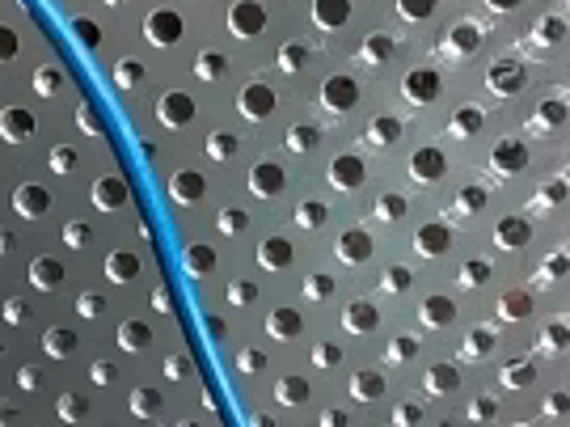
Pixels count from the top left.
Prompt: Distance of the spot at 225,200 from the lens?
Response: approximately 0.320 m

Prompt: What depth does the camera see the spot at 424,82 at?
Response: approximately 0.314 m

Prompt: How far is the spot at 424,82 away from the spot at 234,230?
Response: approximately 0.060 m

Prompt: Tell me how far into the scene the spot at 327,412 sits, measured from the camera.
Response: approximately 0.340 m

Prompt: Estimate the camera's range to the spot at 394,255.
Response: approximately 0.323 m

